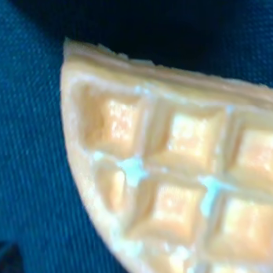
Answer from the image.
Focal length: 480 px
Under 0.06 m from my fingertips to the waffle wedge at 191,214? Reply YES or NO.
YES
